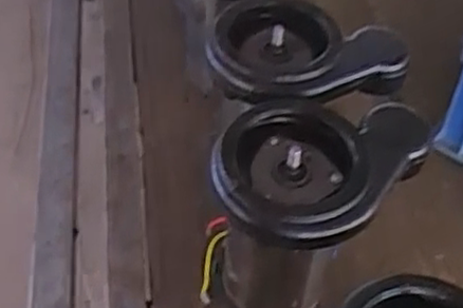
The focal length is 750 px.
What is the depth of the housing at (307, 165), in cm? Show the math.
Edge pixels: (210, 156), (428, 154)
Real size ≈ 16.3 cm
Size in the image = √((428 - 210)² + (156 - 154)²) = 218 px
Depth = focal length × real size / size in the image = 750 × 16.3 / 218 = 56.1 cm
